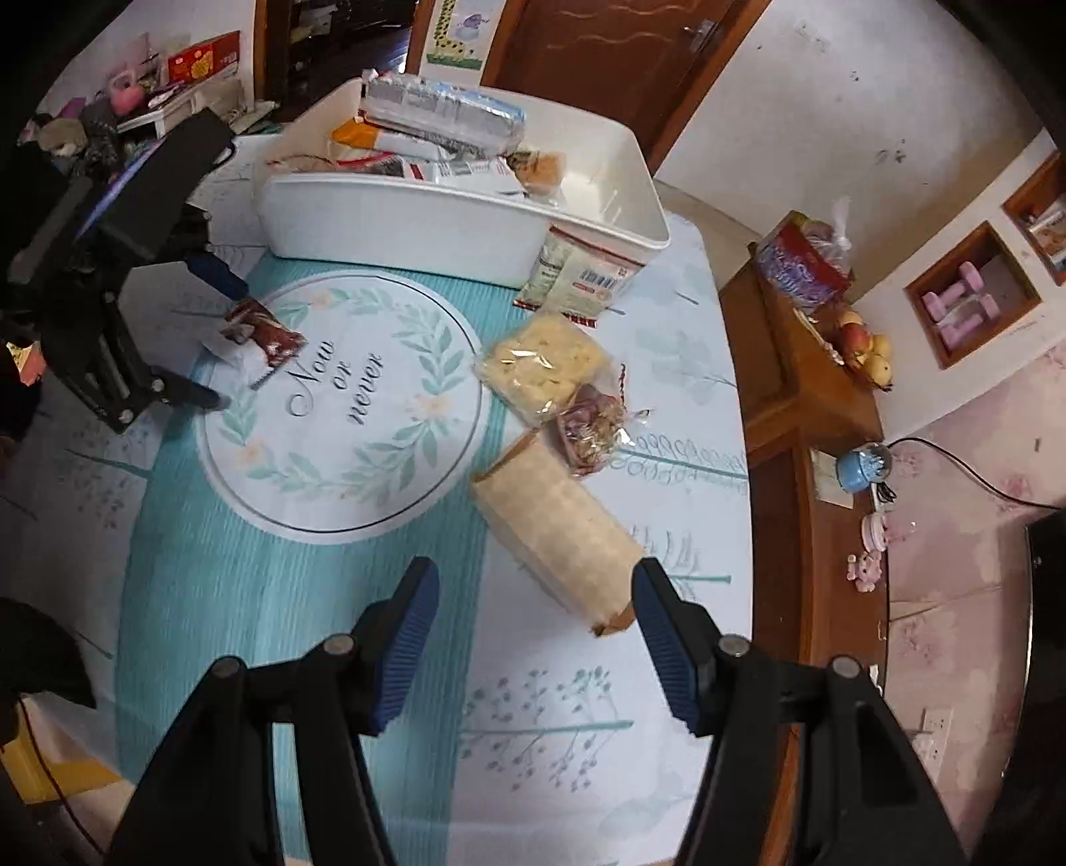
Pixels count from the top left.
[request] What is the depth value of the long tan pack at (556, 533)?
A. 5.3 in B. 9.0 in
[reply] B.
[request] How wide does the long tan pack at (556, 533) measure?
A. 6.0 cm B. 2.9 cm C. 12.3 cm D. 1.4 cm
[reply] A.
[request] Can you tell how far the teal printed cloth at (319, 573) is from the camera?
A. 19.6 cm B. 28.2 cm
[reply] A.
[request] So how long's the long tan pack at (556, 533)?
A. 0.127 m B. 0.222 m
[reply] A.
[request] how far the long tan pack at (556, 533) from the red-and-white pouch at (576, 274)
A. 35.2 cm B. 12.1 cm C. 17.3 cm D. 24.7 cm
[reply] C.
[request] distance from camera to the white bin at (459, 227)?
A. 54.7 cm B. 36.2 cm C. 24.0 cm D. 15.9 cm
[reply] C.
